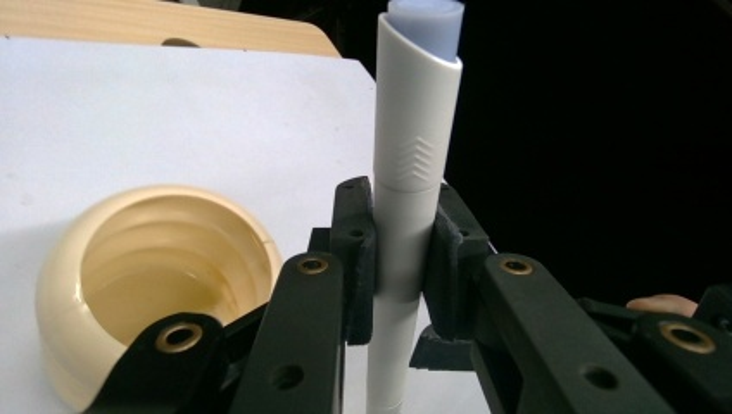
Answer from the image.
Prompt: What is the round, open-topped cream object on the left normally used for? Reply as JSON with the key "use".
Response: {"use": "holding things inside it"}

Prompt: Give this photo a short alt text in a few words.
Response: Gripper holding a marker beside a cream pot

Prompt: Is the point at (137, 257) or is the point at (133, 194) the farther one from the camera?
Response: point at (137, 257)

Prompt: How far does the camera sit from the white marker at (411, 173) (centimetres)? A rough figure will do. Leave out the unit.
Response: 8

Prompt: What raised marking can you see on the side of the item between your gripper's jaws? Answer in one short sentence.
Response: It has a small stack of raised chevrons on its side.

